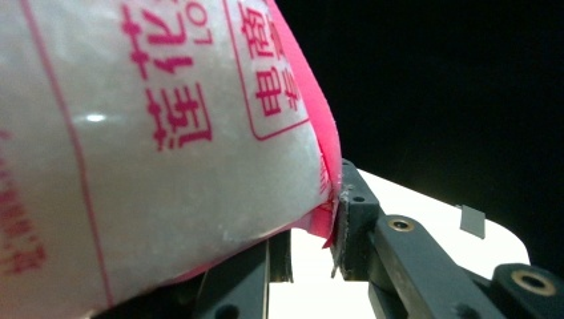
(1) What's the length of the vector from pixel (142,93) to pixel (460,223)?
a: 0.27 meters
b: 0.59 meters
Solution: a
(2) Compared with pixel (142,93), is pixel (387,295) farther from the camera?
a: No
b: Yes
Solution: b
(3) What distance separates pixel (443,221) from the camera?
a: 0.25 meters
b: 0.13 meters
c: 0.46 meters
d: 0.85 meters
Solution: a
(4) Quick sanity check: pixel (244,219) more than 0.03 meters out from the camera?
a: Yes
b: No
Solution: a
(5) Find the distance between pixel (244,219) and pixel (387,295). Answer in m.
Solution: 0.04 meters
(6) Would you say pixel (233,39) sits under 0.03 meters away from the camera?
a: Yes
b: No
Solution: b
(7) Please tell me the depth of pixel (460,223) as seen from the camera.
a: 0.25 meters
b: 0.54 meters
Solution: a
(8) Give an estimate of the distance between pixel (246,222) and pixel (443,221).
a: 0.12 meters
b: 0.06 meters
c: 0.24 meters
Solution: c
